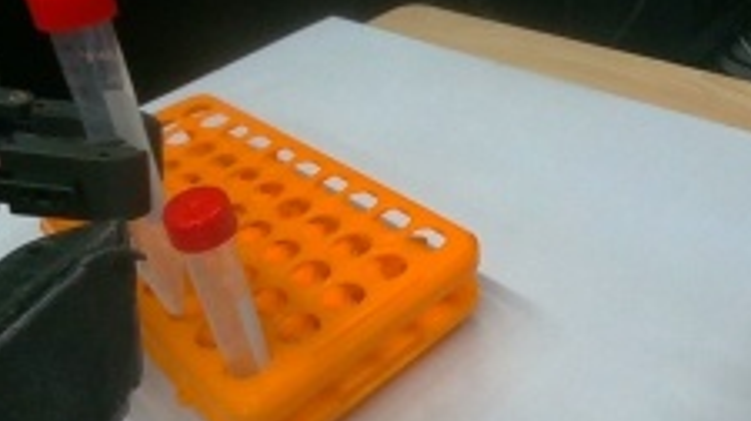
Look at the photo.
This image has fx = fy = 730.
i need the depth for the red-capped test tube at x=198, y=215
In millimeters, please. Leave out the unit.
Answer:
215
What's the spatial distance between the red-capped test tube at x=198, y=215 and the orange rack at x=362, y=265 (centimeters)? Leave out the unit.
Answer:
10
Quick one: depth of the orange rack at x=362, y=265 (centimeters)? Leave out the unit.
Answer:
30
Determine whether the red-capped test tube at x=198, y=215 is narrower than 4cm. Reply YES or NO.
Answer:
YES.
